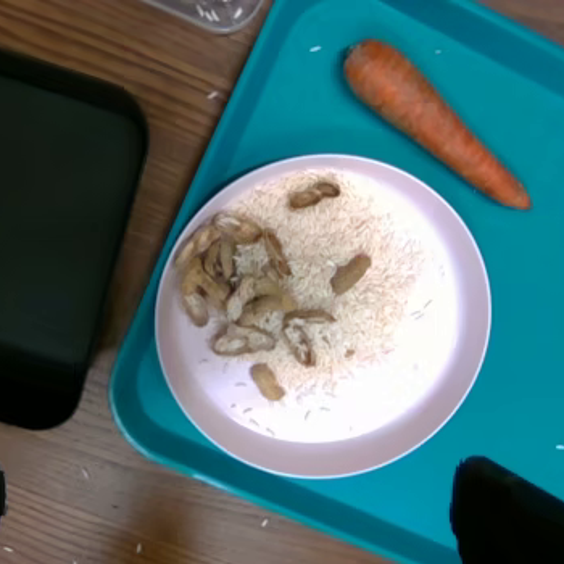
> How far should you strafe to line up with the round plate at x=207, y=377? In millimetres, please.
About 13 millimetres to the left.
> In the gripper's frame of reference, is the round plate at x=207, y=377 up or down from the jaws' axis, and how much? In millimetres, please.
Shift 112 millimetres down.
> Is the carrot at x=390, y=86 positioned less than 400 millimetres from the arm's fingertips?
Yes.
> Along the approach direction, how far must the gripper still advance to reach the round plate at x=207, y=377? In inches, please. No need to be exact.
Still 7 inches.
